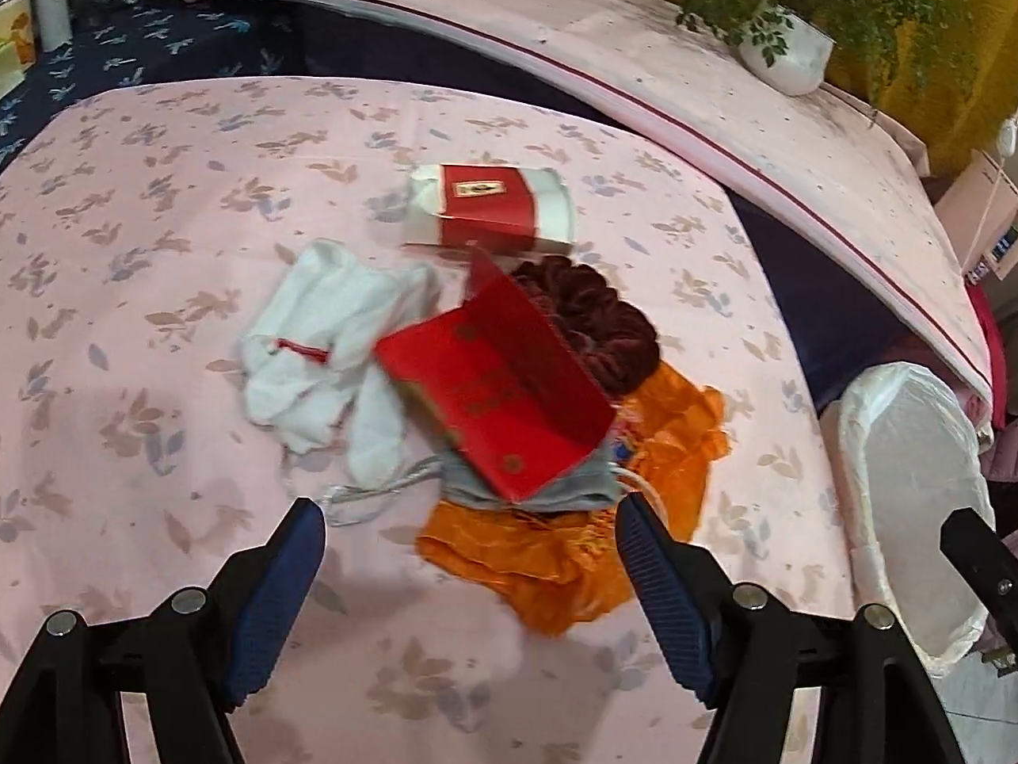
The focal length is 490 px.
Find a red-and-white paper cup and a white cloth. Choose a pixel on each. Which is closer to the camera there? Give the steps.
Red-and-white paper cup: pixel (497, 215), depth ≈ 23.6 cm
White cloth: pixel (331, 346), depth ≈ 19.9 cm
Comparison: 19.9 < 23.6
Closer to the camera: white cloth
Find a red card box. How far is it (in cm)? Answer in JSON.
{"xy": [505, 394], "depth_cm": 19.4}
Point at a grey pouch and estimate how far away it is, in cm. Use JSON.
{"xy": [569, 493], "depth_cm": 17.7}
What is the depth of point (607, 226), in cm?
31.0
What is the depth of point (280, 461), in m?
0.191
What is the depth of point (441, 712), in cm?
14.9
